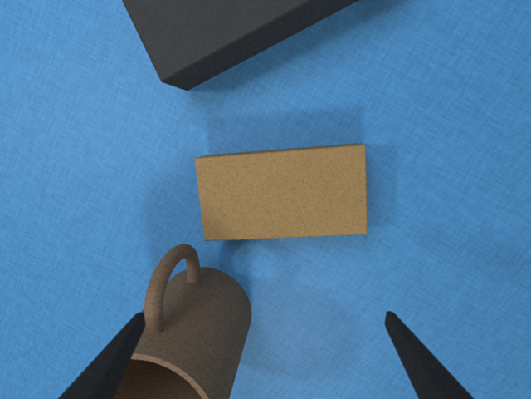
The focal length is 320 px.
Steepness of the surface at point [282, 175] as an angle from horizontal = 0°
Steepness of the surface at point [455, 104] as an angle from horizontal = 0°
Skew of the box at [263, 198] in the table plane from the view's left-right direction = 5°
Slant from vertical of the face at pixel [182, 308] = 0°
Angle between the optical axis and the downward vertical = 14°
